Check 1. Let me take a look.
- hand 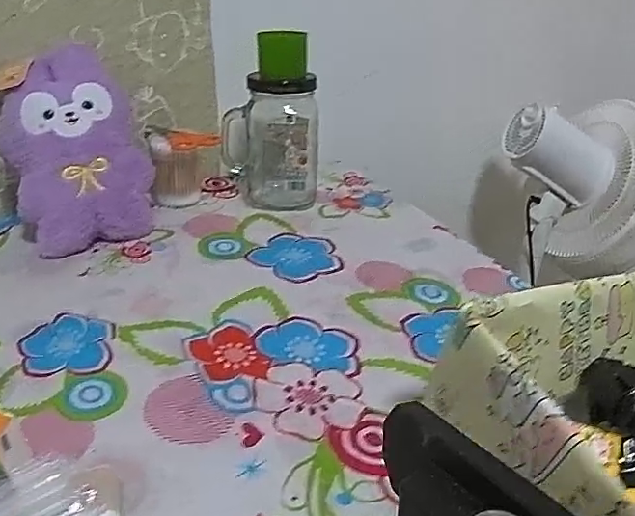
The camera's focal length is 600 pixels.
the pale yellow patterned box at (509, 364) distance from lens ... 248 mm
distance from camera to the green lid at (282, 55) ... 573 mm
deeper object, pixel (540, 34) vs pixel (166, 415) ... pixel (540, 34)
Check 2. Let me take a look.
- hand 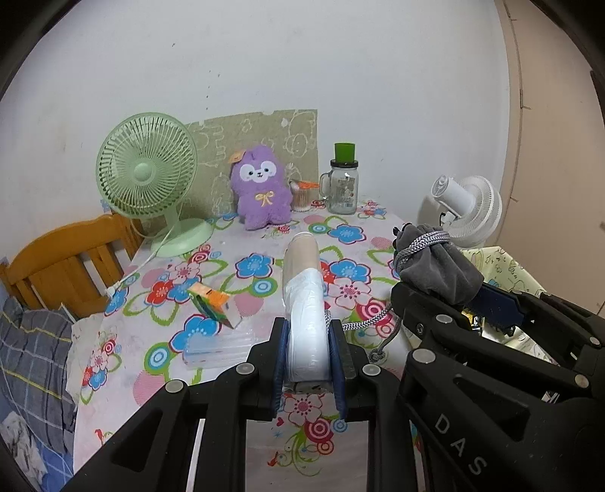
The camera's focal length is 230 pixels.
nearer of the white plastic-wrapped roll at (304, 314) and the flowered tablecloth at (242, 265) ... the white plastic-wrapped roll
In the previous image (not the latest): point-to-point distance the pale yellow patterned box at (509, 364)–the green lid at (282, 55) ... 424 mm
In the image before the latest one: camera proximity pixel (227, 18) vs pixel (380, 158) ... pixel (227, 18)
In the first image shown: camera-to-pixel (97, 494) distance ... 266 mm
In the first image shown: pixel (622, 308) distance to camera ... 335 mm
